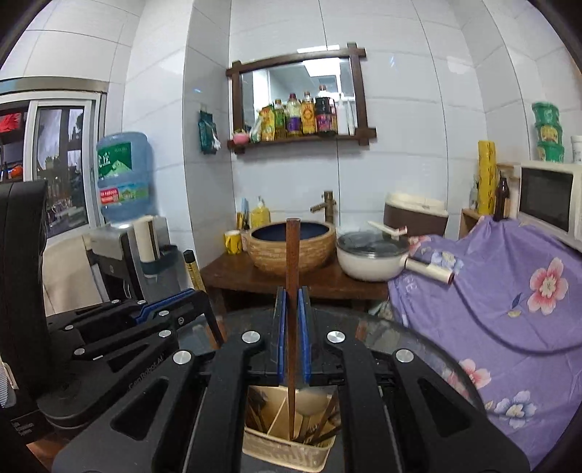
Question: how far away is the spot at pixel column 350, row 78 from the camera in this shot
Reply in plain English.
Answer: Roughly 91.9 centimeters.

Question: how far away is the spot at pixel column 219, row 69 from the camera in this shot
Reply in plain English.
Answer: Roughly 95.9 centimeters.

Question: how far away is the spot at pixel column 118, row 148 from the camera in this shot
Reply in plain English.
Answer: Roughly 65.8 centimeters.

